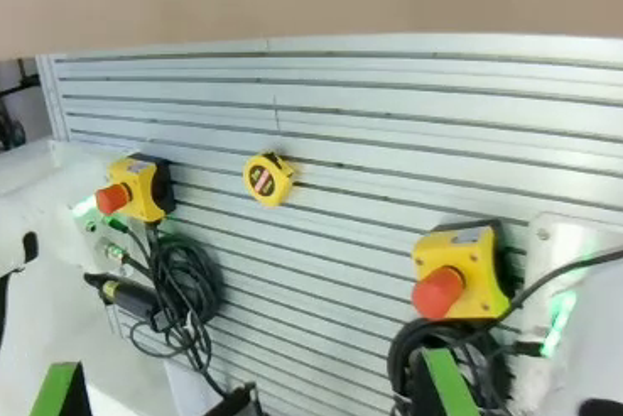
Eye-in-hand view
Question: Quick check: width of the yellow tape measure at (269, 175)?
[a] 2.1 centimetres
[b] 3.6 centimetres
[c] 6.0 centimetres
[d] 1.3 centimetres
Answer: c

